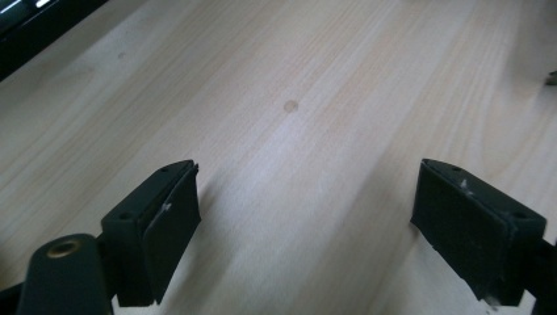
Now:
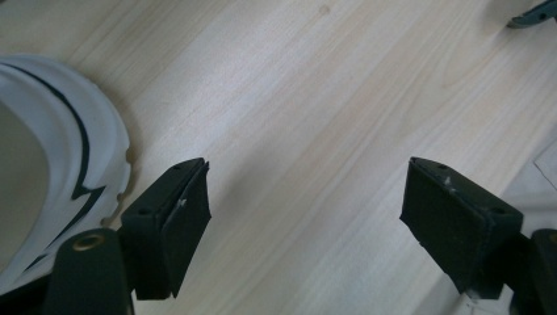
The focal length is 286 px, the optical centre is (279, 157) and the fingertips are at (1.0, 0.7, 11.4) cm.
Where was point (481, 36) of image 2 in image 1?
[517, 100]
